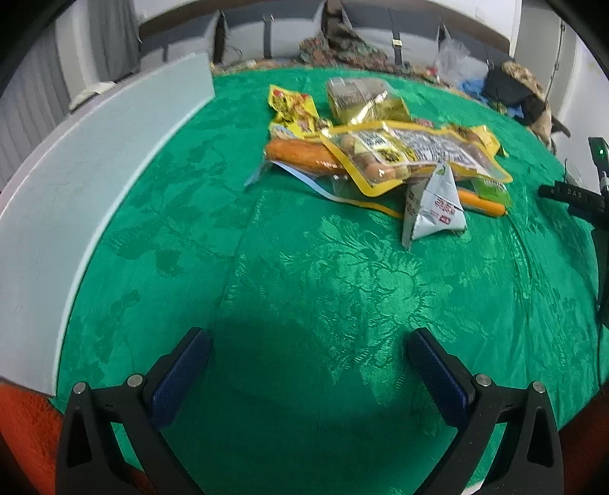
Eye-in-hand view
> Which one is closer to the lens, the spot at pixel (x=405, y=281) or the spot at pixel (x=246, y=400), in this image?
It looks like the spot at pixel (x=246, y=400) is nearer.
> Range to the spot at pixel (x=408, y=276)? Roughly is fine.
Approximately 14 centimetres.
> Let me know the depth of the spot at pixel (x=286, y=101). Roughly is fine.
Close to 27 centimetres.
> Is the camera more than 20 centimetres away from the spot at pixel (x=483, y=267)?
no
> how far is it the spot at pixel (x=483, y=267) to the spot at pixel (x=276, y=408)
Roughly is fine.
Approximately 17 centimetres.
> The spot at pixel (x=276, y=408) is how far from the camera? Roughly is fine.
Somewhere near 10 centimetres.
